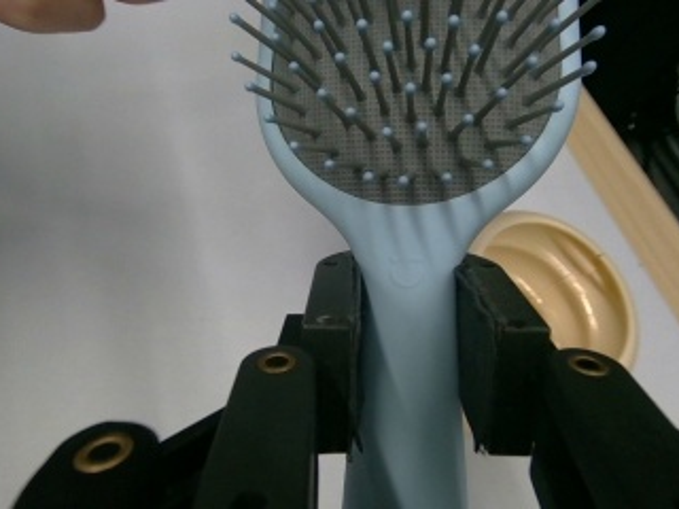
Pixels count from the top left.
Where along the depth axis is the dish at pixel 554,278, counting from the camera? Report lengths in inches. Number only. 10
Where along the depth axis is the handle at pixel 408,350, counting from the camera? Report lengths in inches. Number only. 3
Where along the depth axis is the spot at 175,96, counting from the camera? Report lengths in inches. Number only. 13
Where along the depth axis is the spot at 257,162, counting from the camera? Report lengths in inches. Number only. 13
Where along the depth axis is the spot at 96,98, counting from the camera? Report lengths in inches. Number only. 13
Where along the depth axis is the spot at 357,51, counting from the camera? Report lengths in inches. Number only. 3
